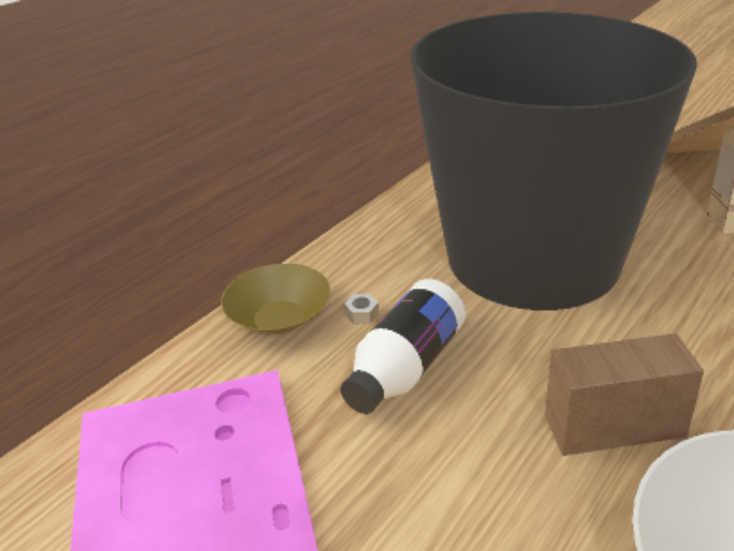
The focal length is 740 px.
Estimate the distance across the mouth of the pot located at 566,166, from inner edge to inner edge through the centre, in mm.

224 millimeters

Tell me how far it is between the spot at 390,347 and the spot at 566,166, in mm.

187 millimeters

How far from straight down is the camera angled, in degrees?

54°

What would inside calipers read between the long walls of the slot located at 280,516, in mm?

10 millimeters

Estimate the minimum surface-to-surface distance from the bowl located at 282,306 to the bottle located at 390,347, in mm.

54 millimeters

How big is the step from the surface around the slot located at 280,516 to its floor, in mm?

5 millimeters

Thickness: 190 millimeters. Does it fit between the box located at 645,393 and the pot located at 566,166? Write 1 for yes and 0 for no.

0

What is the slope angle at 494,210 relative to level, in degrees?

81°

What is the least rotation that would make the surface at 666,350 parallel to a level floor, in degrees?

0°

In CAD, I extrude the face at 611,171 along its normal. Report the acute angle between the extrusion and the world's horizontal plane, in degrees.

9°

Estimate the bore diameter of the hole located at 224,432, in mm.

14 millimeters

